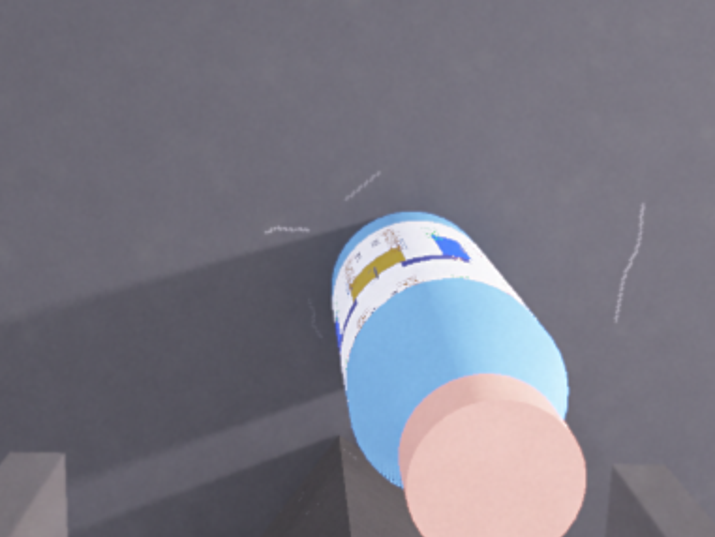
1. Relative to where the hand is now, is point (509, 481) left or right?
Right, as far as I can tell.
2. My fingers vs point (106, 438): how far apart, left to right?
Maybe 2.6 inches to the left.
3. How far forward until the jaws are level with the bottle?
About 2.3 inches.
